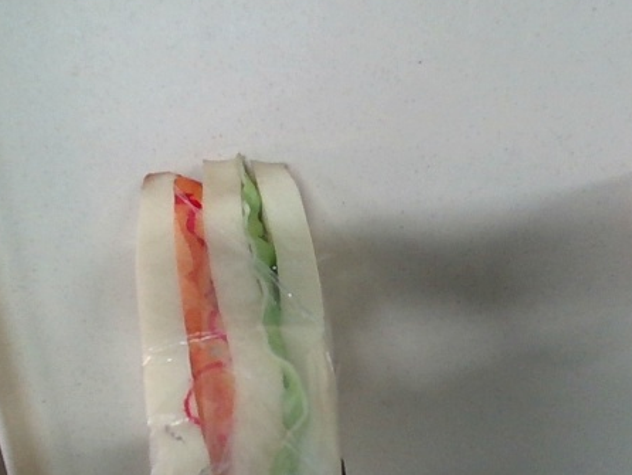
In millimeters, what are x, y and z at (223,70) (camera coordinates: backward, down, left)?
(-174, -52, 29)

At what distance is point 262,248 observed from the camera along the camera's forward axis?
0.14 meters

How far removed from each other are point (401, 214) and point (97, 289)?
0.10 m

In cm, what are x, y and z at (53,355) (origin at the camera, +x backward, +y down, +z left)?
(-18.5, 4.1, 9.2)

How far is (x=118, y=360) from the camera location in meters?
0.19

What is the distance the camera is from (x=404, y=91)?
0.17 meters

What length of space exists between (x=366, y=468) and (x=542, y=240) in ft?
0.33

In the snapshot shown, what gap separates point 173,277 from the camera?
0.13 meters

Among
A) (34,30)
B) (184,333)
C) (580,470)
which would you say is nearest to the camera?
(184,333)

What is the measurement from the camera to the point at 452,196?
18.0 cm

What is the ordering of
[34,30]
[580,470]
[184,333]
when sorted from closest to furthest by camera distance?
[184,333] < [34,30] < [580,470]

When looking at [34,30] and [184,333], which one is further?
[34,30]

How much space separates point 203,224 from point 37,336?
0.09 metres

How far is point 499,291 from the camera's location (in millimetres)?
184

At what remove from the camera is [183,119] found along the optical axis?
0.578 ft

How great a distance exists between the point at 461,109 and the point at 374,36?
0.114ft

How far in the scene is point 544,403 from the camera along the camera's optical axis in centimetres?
18.9

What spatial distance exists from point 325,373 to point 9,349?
0.12 metres

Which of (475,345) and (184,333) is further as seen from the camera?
(475,345)

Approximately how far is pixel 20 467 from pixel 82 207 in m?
0.10

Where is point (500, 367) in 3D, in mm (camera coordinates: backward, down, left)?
(-188, 45, -63)

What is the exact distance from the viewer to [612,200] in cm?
18.0

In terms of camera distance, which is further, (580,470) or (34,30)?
(580,470)
